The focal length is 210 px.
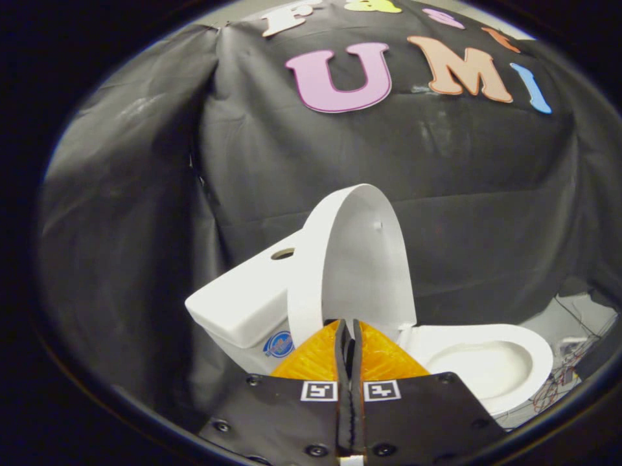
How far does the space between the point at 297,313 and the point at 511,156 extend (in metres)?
0.768

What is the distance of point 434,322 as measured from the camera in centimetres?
62.9

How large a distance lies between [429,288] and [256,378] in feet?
2.261

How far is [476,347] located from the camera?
296mm

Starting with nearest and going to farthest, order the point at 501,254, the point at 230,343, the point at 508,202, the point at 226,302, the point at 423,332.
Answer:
the point at 230,343 → the point at 226,302 → the point at 423,332 → the point at 508,202 → the point at 501,254

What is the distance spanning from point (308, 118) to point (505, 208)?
69.3 cm

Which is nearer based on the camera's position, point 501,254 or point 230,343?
point 230,343

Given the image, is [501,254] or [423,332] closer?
[423,332]

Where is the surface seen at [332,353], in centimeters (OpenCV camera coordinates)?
(0.8, 7.1, 9.3)

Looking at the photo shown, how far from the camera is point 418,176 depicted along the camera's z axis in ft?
1.689

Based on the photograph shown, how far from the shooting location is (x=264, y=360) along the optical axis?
187mm

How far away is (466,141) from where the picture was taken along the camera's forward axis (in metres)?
0.437

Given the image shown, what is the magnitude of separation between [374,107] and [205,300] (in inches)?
24.48

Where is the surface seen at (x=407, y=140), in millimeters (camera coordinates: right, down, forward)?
(250, -300, 487)

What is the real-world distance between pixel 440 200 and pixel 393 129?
0.896ft

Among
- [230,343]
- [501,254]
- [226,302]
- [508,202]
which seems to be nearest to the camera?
[230,343]

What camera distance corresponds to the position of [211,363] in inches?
15.58

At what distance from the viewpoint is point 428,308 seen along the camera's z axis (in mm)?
619

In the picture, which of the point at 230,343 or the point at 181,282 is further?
the point at 181,282

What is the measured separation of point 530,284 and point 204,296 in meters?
1.046

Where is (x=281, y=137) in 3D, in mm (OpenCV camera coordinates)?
(-98, -313, 555)

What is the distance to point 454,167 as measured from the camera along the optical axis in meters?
0.478

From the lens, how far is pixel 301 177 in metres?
0.582
